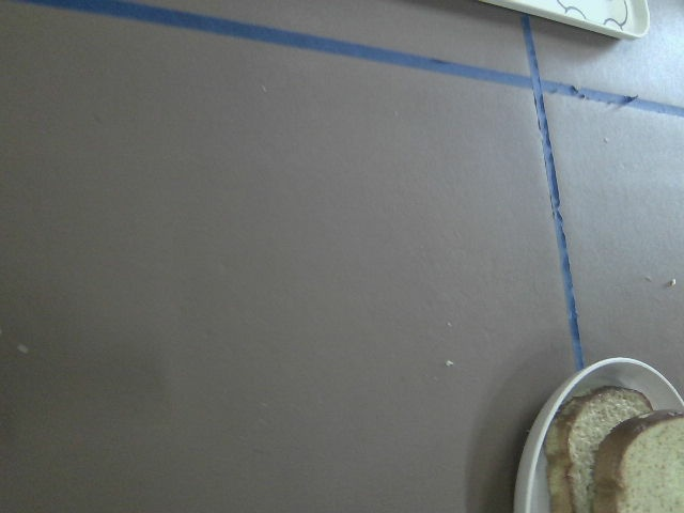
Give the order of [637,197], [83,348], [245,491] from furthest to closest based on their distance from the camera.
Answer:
[637,197]
[245,491]
[83,348]

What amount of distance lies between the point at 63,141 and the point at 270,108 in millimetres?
106

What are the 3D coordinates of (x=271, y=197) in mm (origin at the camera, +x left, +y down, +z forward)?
(38, -34, 271)

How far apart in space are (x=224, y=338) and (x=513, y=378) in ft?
0.657

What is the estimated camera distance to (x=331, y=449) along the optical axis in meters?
0.266

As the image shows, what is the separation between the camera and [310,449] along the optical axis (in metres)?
0.260

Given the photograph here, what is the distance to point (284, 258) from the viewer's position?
0.882 ft

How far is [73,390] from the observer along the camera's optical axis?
0.212m

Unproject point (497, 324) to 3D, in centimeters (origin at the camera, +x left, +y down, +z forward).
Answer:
(-10.5, 4.4, 33.7)

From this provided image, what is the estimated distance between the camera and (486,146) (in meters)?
0.357

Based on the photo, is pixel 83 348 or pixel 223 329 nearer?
pixel 83 348

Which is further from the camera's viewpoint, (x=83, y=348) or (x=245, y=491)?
(x=245, y=491)

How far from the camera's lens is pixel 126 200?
0.234 metres

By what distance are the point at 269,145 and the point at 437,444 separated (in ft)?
0.658

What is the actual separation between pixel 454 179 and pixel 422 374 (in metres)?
0.133

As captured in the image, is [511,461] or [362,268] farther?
[511,461]

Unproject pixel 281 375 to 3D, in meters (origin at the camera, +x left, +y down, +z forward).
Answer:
(0.032, 0.060, 0.258)

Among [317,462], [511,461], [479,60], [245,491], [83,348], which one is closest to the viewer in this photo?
[83,348]

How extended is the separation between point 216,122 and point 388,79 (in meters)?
0.122

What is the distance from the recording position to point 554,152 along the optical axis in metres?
0.394

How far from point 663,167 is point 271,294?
0.414 metres

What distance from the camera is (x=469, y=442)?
0.311 m

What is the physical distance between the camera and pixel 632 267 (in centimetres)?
42.2
